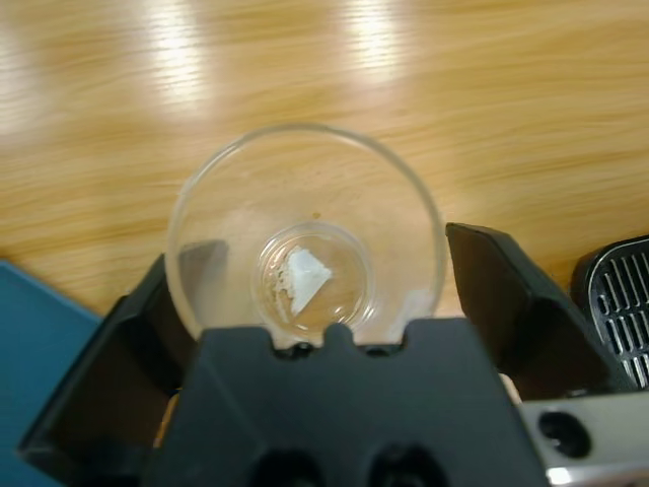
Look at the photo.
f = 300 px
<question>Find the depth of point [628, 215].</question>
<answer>Relative to the camera, point [628, 215] sits at a depth of 0.177m.</answer>
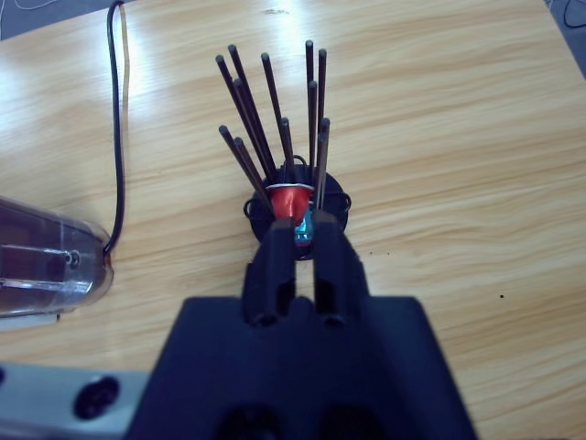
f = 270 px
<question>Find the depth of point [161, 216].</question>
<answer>Relative to the camera, point [161, 216] sits at a depth of 0.314m.</answer>
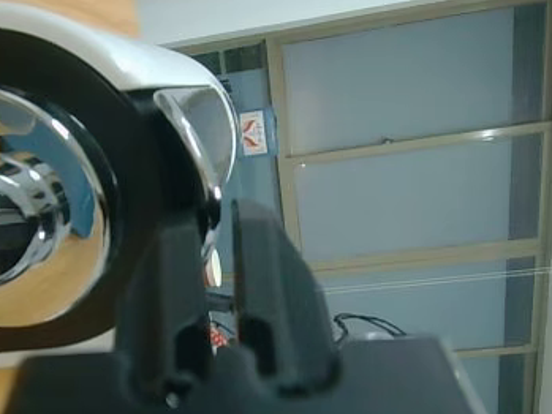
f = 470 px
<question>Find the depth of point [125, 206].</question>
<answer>Relative to the camera, point [125, 206] sits at a depth of 0.124m.</answer>
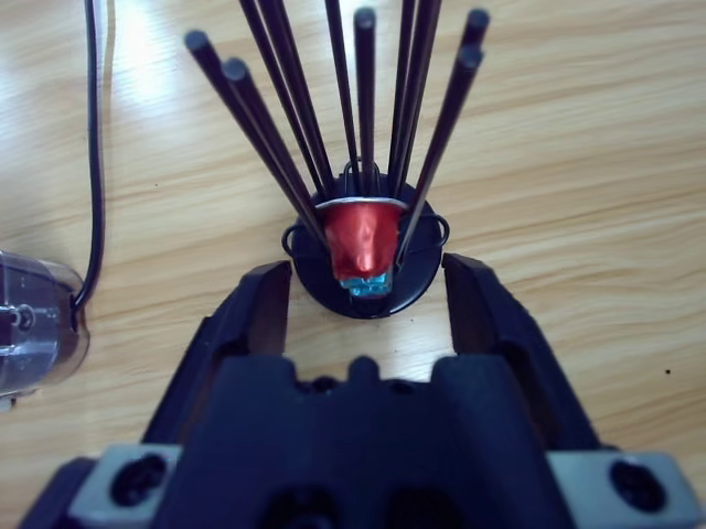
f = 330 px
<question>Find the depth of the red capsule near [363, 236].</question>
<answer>Relative to the camera, the red capsule near [363, 236] sits at a depth of 0.117m.</answer>
